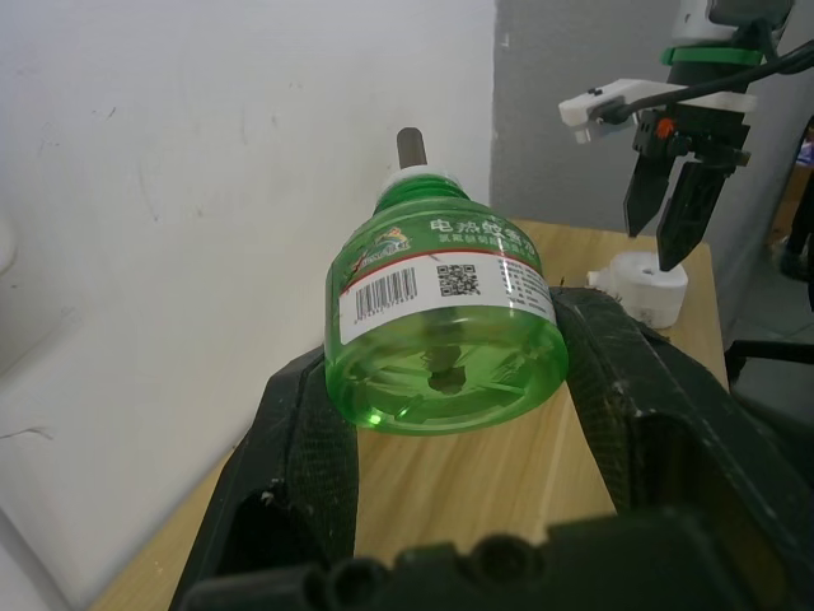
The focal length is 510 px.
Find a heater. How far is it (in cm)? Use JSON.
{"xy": [645, 281], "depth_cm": 38.1}
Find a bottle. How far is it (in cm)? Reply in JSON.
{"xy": [444, 325], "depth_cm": 7.5}
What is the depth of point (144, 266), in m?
0.273
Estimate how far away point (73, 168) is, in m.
0.229
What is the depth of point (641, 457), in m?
0.064
